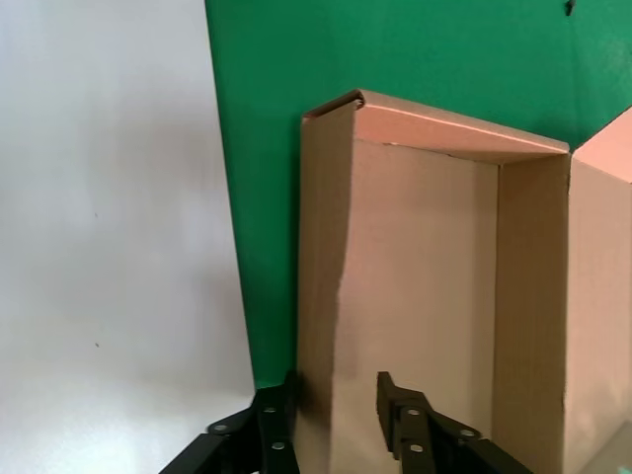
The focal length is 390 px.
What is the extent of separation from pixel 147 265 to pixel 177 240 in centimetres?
1.8

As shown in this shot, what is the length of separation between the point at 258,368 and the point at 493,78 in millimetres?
264

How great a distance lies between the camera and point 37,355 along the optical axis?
0.544 feet

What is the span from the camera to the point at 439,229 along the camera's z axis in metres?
0.23

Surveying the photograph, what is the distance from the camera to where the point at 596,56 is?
13.66 inches

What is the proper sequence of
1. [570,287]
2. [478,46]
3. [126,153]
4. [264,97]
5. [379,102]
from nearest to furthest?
[379,102], [126,153], [264,97], [570,287], [478,46]

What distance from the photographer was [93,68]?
17.5 centimetres

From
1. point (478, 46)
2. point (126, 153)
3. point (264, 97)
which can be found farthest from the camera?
point (478, 46)

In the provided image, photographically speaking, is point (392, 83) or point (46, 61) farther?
point (392, 83)

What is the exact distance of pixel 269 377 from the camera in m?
0.21

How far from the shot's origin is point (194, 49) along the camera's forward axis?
195 mm

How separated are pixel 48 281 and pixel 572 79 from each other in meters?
0.41

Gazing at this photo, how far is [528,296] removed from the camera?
258mm

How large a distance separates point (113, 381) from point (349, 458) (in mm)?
126

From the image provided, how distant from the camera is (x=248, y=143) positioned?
206mm

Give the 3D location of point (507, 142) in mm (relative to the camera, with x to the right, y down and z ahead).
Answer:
(103, -53, 210)

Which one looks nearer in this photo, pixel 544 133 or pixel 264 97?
pixel 264 97

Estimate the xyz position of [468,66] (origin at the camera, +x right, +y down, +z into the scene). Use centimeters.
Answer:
(10.9, -12.5, 27.8)

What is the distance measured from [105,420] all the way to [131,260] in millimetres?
75

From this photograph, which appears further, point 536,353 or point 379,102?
point 536,353

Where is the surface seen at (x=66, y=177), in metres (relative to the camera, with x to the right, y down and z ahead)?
(-0.112, -0.028, 0.170)

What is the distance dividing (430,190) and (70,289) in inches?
7.56

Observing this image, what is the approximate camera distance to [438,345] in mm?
234
